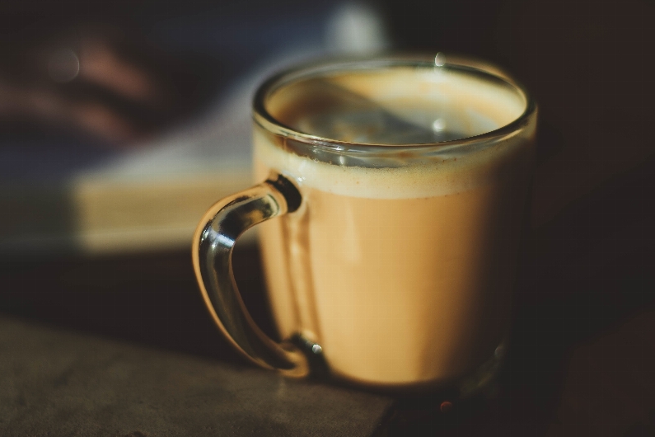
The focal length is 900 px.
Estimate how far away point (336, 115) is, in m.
0.30
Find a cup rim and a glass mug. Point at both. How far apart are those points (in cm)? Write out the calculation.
Cup rim: pixel (378, 64), depth ≈ 28.7 cm
Glass mug: pixel (381, 222), depth ≈ 22.8 cm
Offset across the image ≈ 4.7 cm
Depth offset = 28.7 - 22.8 = 5.9 cm
Total distance = √(offset across the image² + depth offset²) = √(4.7² + 5.9²) = 7.5 cm
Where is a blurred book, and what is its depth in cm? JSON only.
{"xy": [180, 153], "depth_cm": 35.4}
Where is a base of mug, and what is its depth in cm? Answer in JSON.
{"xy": [417, 390], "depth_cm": 25.1}
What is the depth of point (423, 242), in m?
0.23
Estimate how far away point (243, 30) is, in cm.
44.5
